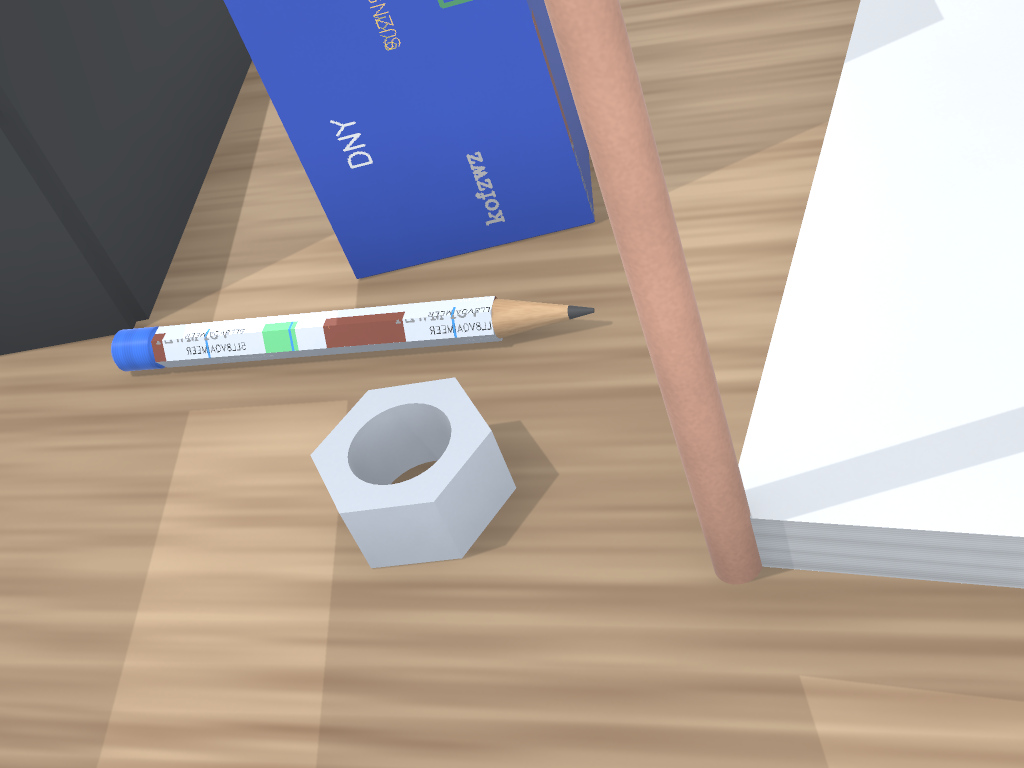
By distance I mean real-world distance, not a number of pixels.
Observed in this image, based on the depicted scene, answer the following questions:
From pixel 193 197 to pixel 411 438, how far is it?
0.140 metres

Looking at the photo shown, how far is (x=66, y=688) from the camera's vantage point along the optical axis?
10.10 inches

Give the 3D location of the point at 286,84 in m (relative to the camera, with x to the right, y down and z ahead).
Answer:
(-0.049, -0.065, 0.287)

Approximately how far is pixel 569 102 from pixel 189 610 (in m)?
0.145

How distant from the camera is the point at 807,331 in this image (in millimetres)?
249

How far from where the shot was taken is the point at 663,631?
0.743 ft

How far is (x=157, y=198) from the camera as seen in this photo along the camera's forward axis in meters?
0.352

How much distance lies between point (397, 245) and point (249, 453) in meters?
0.063

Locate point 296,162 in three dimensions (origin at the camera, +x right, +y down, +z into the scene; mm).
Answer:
(-61, -62, 373)

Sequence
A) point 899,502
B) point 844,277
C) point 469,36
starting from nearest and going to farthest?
point 899,502 < point 844,277 < point 469,36

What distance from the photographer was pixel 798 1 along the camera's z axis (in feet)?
1.174

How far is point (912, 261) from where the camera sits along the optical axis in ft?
0.833

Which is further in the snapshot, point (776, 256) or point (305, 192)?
point (305, 192)

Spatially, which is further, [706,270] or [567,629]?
[706,270]

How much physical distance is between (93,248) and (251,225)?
4.7cm

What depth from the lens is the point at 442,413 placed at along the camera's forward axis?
0.844ft

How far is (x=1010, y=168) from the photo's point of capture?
265 millimetres
